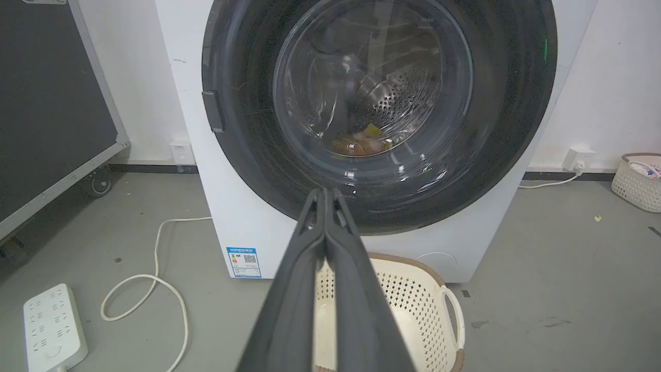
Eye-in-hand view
1. Estimate how far from the lens the door seen at (248, 170) is. Roughly is fine.
43cm
2. Tell me how far into the scene the spot at pixel (386, 103) sits, measured from the camera. Roughly is fine.
44cm
3. Which is closer to the camera if you compare the spot at pixel (459, 204) and the spot at pixel (224, 266)?
The spot at pixel (459, 204)
4. From the camera, how far is the spot at pixel (345, 136)? Roughly is fine.
47cm
5. Based on this photo, what's the distance between the spot at pixel (225, 333) and the spot at pixel (224, 266)? Roughly is fine.
19cm
6. Could you check if the spot at pixel (222, 207) is closer to the camera than 100cm? Yes or no?
Yes
7. Estimate depth: the spot at pixel (225, 333). Roughly is fine.
56cm
